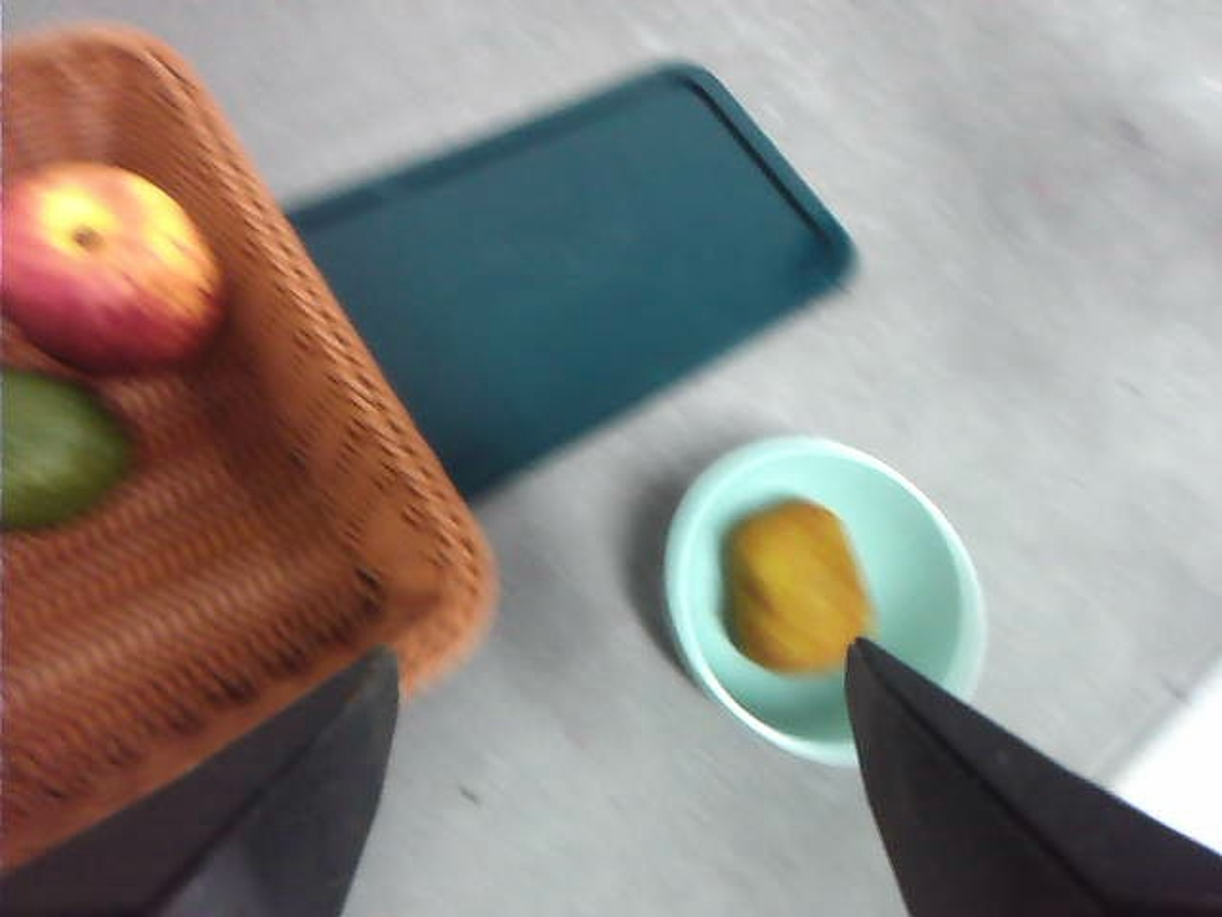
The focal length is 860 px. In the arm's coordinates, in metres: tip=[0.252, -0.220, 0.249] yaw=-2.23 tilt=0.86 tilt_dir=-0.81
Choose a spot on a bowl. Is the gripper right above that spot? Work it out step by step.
Bowl: pixel (913, 562)
Going straight down, the gripper lands at: (528, 825)
Error right in the image ~ 0.151 m
Error up in the image ~ 0.098 m
Image right, in the arm's axes = (cos(yaw), sin(yaw)) = (cos(-2.23), sin(-2.23)) = (-0.612, -0.790)
Image up, in the arm's axes = (-sin(yaw), cos(yaw)) = (0.790, -0.612)
Move = error right * image right + error up * image up = 0.151 * (-0.612, -0.790) + 0.098 * (0.790, -0.612) = (-0.015, -0.179) m
Target = tip + move = (0.252, -0.220) + (-0.015, -0.179) = (0.237, -0.399) m
Distance to move = sqrt((-0.015)**2 + (-0.179)**2) = 0.180 m
Lined up (within 0.02 m)? 0.180 >= 0.02, so no
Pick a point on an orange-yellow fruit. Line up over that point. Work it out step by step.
Orange-yellow fruit: pixel (799, 606)
Going straight down, the gripper lands at: (528, 825)
Error right in the image ~ 0.097 m
Error up in the image ~ 0.074 m
Image right, in the arm's axes = (cos(yaw), sin(yaw)) = (cos(-2.23), sin(-2.23)) = (-0.612, -0.790)
Image up, in the arm's axes = (-sin(yaw), cos(yaw)) = (0.790, -0.612)
Move = error right * image right + error up * image up = 0.097 * (-0.612, -0.790) + 0.074 * (0.790, -0.612) = (-0.001, -0.122) m
Target = tip + move = (0.252, -0.220) + (-0.001, -0.122) = (0.251, -0.342) m
Distance to move = sqrt((-0.001)**2 + (-0.122)**2) = 0.122 m
Lined up before the move (within 0.02 m)? 0.122 >= 0.02, so no
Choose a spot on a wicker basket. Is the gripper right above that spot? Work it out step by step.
Wicker basket: pixel (287, 533)
Going straight down, the gripper lands at: (528, 825)
Error right in the image ~ -0.098 m
Error up in the image ~ 0.100 m
Image right, in the arm's axes = (cos(yaw), sin(yaw)) = (cos(-2.23), sin(-2.23)) = (-0.612, -0.790)
Image up, in the arm's axes = (-sin(yaw), cos(yaw)) = (0.790, -0.612)
Move = error right * image right + error up * image up = -0.098 * (-0.612, -0.790) + 0.100 * (0.790, -0.612) = (0.139, 0.016) m
Target = tip + move = (0.252, -0.220) + (0.139, 0.016) = (0.391, -0.204) m
Distance to move = sqrt(0.139**2 + 0.016**2) = 0.140 m
Lined up (within 0.02 m)? 0.140 >= 0.02, so no
